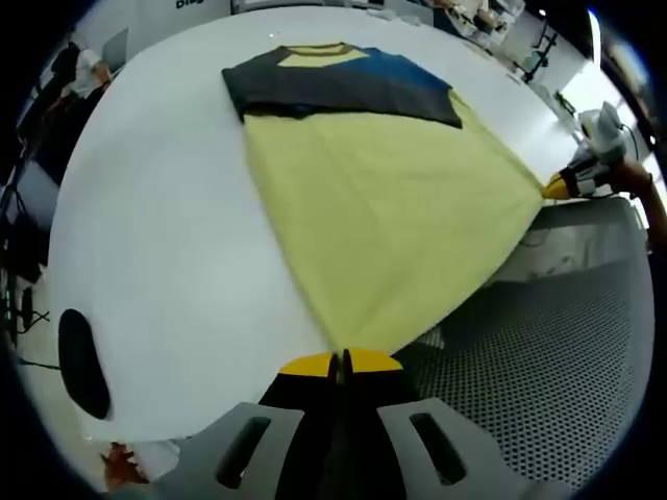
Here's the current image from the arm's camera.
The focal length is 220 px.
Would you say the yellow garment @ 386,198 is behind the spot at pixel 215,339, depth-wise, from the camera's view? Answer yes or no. Yes
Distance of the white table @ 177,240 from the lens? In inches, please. Approximately 5.2 inches.
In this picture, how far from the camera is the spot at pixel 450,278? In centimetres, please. Maybe 15.5 centimetres.
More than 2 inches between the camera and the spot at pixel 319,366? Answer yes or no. Yes
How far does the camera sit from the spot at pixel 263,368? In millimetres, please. I'd say 115 millimetres.
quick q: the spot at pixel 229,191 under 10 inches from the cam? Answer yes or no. Yes
